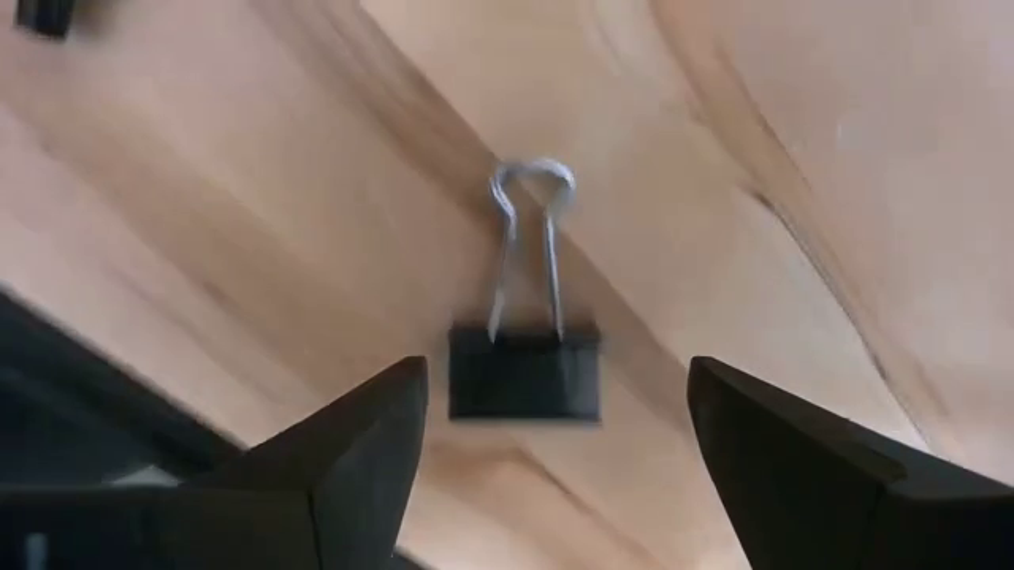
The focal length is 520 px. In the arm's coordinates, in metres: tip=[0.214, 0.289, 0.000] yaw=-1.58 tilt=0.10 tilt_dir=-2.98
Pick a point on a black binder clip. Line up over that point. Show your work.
Black binder clip: at (523, 369)
Going straight down, the gripper lands at: (562, 349)
Gap right in the picture ≈ -0.008 m
Gap up in the picture ≈ -0.005 m
Picture right, in the arm's axes = (cos(yaw), sin(yaw)) = (cos(-1.58), sin(-1.58)) = (-0.009, -1.000)
Picture up, in the arm's axes = (-sin(yaw), cos(yaw)) = (1.000, -0.009)
Move = gap right * picture right + gap up * picture up = -0.008 * (-0.009, -1.000) + (-0.005) * (1.000, -0.009) = (-0.005, 0.008) m
Target = tip + move = (0.214, 0.289) + (-0.005, 0.008) = (0.209, 0.297) m
Distance to move = sqrt((-0.005)^2 + 0.008^2) = 0.009 m
Already lined up (within 0.02 m)? 0.009 < 0.02, so yes
